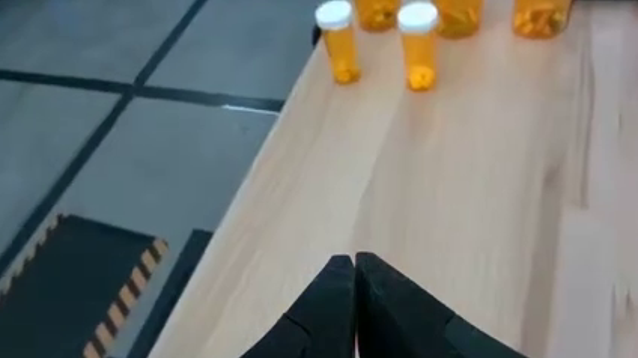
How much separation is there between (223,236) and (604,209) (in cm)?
34.4

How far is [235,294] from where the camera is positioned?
11.62 inches

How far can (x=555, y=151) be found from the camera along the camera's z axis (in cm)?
49.5

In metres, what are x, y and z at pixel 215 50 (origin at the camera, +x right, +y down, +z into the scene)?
(-0.464, -0.576, 2.185)

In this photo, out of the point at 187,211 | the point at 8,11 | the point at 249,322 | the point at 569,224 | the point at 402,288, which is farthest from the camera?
the point at 8,11

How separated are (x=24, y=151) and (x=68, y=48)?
2.317 feet

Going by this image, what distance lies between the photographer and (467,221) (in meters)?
0.296

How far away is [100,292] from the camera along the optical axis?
1.496 meters

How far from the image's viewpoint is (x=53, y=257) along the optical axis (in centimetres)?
161.9

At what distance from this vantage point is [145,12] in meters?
2.525

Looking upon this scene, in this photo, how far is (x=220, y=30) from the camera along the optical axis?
2.283 meters

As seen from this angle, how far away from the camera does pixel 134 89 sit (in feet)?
6.996

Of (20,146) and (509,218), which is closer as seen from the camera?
(509,218)

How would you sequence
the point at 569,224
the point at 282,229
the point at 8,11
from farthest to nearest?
the point at 8,11 → the point at 569,224 → the point at 282,229

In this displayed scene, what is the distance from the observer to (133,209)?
1687 millimetres

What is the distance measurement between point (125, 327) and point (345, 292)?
1.497m

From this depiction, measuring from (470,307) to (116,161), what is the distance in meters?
1.828

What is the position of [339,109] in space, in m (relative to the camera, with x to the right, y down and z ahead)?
(0.015, -0.054, 0.380)

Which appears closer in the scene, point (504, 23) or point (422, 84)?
point (422, 84)

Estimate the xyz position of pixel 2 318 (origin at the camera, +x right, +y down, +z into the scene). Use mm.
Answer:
(-1015, 445, 1507)

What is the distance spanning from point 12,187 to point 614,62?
2064mm

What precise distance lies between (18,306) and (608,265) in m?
1.679

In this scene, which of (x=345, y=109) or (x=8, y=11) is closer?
(x=345, y=109)
